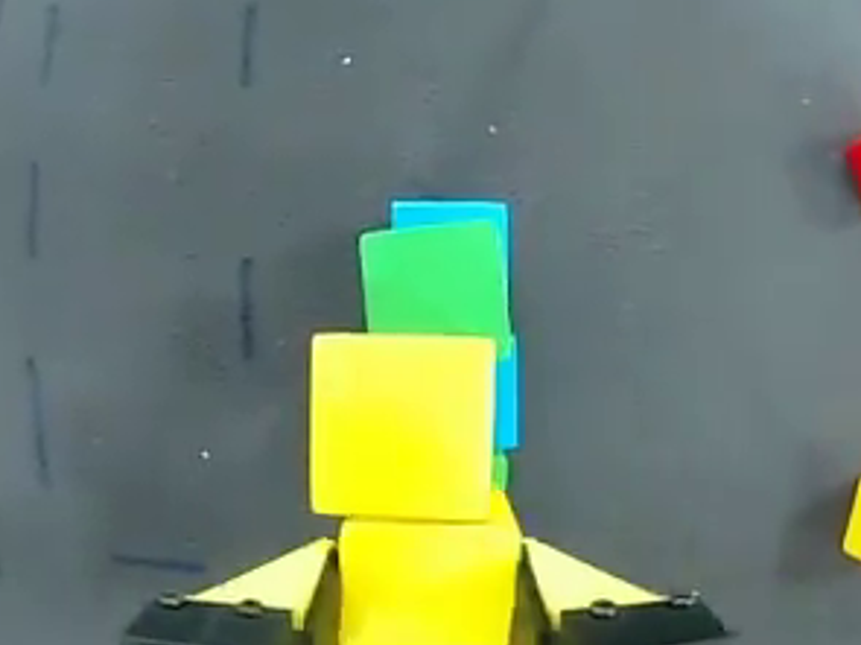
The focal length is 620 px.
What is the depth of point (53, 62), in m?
0.189
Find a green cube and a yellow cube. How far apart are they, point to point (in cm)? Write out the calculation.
Green cube: pixel (433, 275), depth ~ 12.8 cm
Yellow cube: pixel (401, 404), depth ~ 9.9 cm
Gap across the image ~ 2.3 cm
Depth gap = 12.8 - 9.9 = 2.9 cm
Total distance = sqrt(gap across the image**2 + depth gap**2) = sqrt(2.3**2 + 2.9**2) = 3.7 cm
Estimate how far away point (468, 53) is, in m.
0.189
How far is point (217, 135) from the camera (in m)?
0.188
